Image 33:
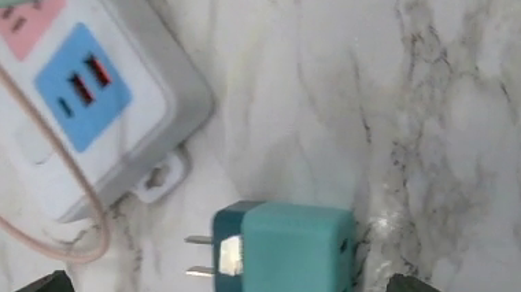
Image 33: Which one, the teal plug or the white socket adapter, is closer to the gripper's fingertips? the teal plug
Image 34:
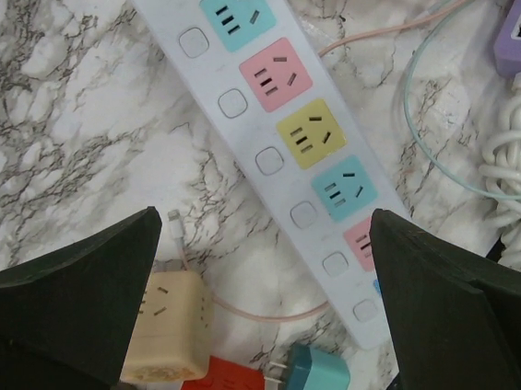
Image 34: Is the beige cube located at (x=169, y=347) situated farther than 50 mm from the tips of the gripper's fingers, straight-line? yep
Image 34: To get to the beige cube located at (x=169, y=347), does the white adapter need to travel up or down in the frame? down
